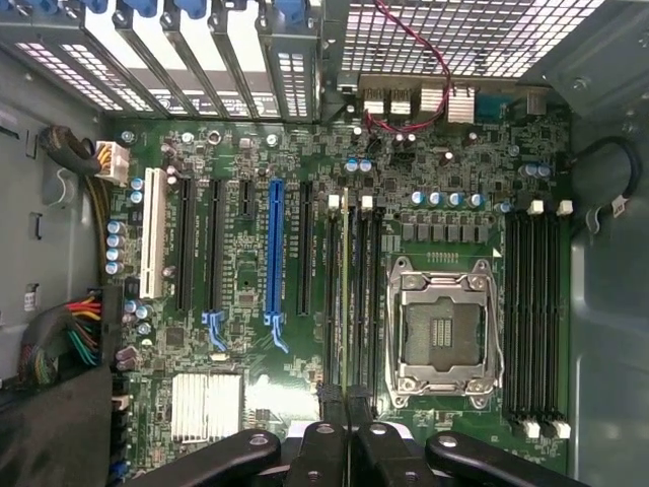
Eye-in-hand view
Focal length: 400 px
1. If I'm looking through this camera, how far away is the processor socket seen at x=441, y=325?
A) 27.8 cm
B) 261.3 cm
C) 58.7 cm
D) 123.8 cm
A
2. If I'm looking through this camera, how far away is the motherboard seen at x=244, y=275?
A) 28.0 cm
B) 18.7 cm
A
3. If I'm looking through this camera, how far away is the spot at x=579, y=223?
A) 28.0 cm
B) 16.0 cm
A
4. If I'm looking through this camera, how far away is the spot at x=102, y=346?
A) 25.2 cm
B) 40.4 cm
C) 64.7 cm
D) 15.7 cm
A
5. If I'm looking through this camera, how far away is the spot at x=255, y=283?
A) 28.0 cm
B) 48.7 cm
A
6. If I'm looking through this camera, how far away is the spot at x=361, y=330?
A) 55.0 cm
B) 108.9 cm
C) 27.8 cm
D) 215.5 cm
C
